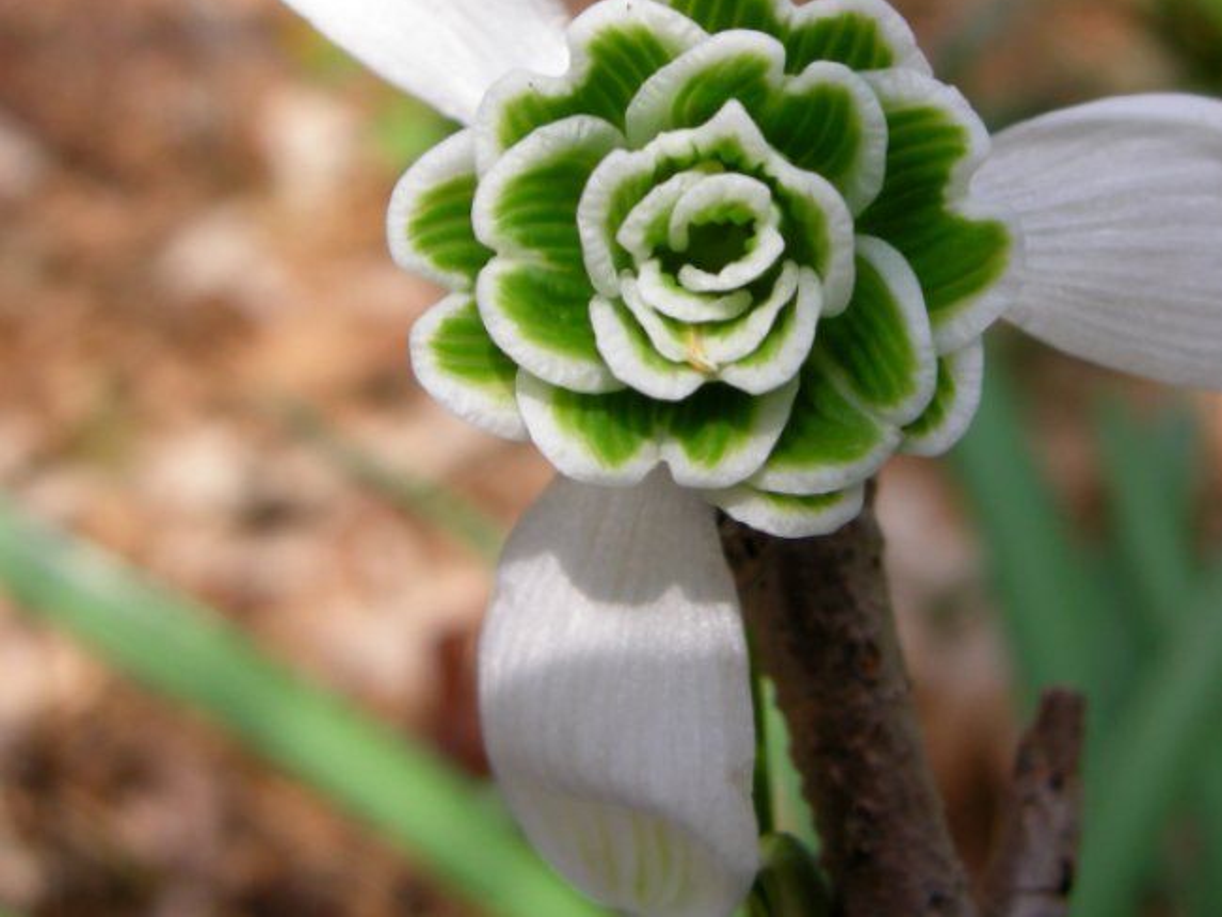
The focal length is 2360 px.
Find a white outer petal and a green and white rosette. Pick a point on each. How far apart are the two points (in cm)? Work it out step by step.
White outer petal: at (1205, 240), depth ≈ 7.9 cm
Green and white rosette: at (712, 245), depth ≈ 7.6 cm
Gap in the image plane ≈ 1.7 cm
Depth gap = 7.9 − 7.6 = 0.3 cm
Total distance = √(gap in the image plane² + depth gap²) = √(1.7² + 0.3²) = 1.7 cm
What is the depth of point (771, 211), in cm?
7.3
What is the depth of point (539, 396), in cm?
7.5
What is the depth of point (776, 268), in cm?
7.5
